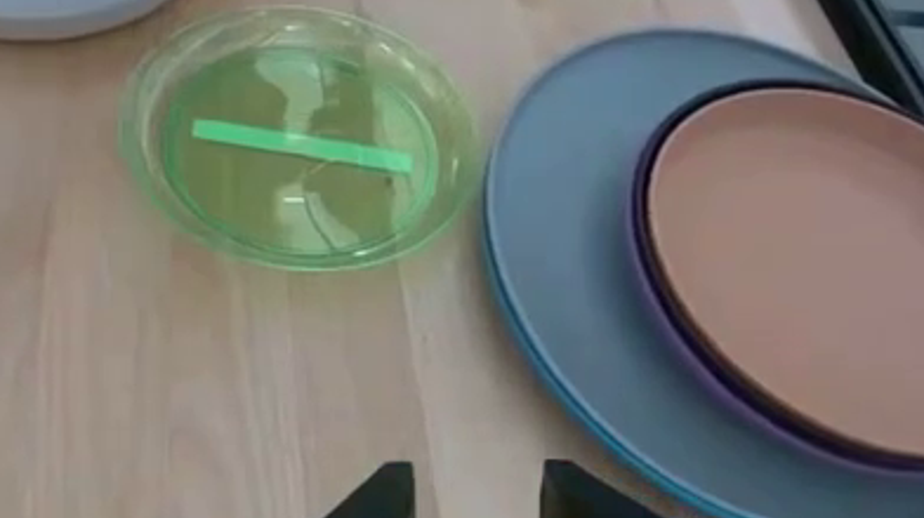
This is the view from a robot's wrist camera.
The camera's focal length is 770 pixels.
Prompt: Which side edge of the image, right or left, would the translucent green plate at pixel 298,142 reach first if pushed sideways along the shortest route out?
Response: Left

Prompt: Would turning the camera right swing it toward or away from the translucent green plate at pixel 298,142?
Response: Away from

Prompt: Would shoving the large grey plate at pixel 602,97 rightward bring it closer to the middle of the picture?
Response: No

